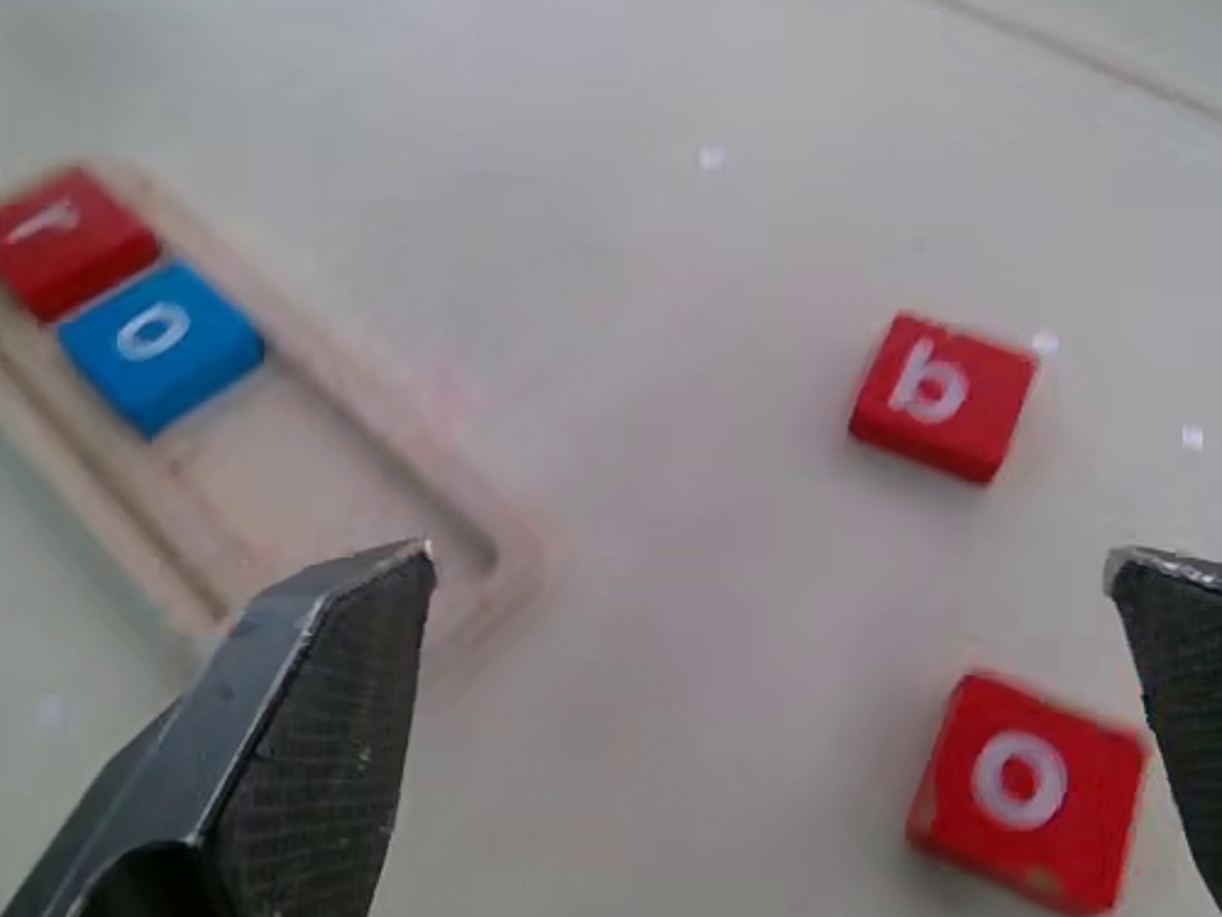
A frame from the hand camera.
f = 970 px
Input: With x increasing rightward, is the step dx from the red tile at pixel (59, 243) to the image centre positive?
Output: yes
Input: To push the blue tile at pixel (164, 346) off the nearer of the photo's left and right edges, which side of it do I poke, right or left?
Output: right
